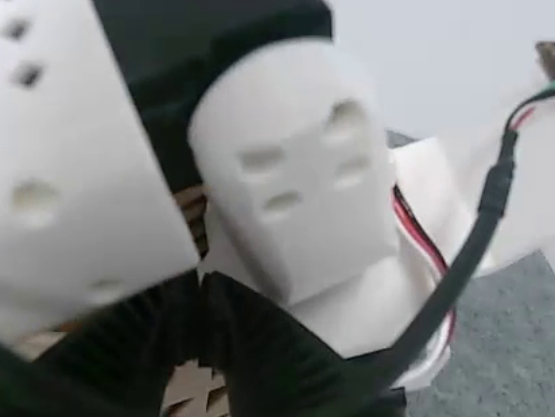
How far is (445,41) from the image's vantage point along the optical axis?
0.61 m

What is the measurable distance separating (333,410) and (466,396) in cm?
39.7

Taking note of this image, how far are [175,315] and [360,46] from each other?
536 mm

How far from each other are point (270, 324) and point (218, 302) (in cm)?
1.2

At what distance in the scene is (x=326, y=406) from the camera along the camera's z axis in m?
0.09

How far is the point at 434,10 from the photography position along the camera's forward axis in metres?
0.58

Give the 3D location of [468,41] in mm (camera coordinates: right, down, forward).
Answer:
(190, -167, 609)

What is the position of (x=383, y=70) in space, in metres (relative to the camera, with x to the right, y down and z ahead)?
(0.110, -0.143, 0.631)

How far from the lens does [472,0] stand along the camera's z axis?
578mm

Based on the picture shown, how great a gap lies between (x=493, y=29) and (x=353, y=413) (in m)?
0.59

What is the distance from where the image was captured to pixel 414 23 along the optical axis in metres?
0.59

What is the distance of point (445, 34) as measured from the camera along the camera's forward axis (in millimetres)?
603

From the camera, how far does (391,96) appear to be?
654 mm

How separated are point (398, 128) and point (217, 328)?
1.965 ft

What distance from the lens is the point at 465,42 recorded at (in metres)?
0.61

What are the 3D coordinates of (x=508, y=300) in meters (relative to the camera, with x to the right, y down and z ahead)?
(0.206, 0.081, 0.562)

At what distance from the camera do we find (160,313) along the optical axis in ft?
0.37

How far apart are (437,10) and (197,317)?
21.09 inches
